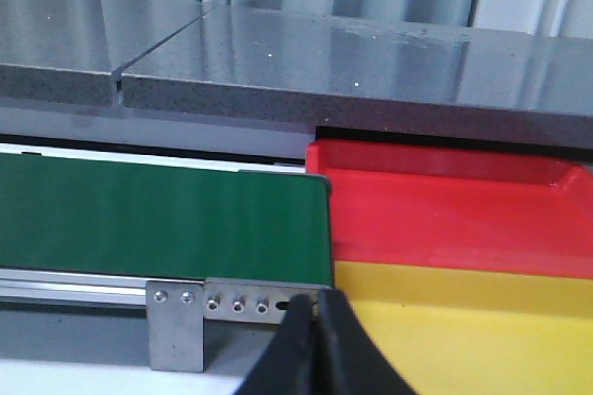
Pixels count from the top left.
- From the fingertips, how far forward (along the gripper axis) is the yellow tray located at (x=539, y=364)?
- 19.9 cm
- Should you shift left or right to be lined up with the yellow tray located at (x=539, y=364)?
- right
